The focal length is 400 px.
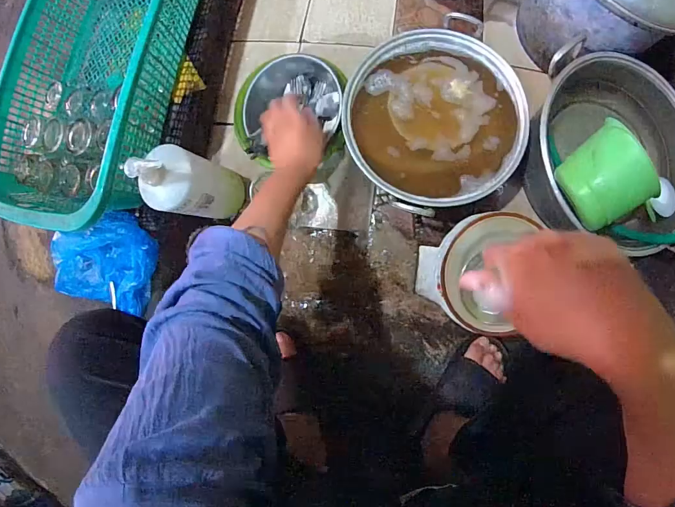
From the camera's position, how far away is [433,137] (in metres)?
0.599

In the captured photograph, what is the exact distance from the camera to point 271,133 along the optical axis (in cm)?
54.2

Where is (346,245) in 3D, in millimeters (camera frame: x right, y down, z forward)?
(17, -16, 792)

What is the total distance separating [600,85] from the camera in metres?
0.592

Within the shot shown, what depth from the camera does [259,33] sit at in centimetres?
79.3

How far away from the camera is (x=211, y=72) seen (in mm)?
762

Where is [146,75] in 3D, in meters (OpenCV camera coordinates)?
(-0.332, -0.288, 0.571)

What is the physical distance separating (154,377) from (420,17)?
83.8 cm

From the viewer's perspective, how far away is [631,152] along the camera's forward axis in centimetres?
40.5

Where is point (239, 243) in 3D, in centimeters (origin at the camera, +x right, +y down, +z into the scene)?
(-9.8, -0.9, 39.1)

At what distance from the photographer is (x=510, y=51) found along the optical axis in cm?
73.2

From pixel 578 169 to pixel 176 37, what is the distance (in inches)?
28.64

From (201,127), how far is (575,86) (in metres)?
0.755

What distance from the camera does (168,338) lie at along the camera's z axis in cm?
29.7

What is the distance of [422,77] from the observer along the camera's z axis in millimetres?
607

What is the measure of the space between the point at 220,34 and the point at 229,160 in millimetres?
286

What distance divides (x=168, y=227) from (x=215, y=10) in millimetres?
474

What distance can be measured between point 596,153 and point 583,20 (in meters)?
0.256
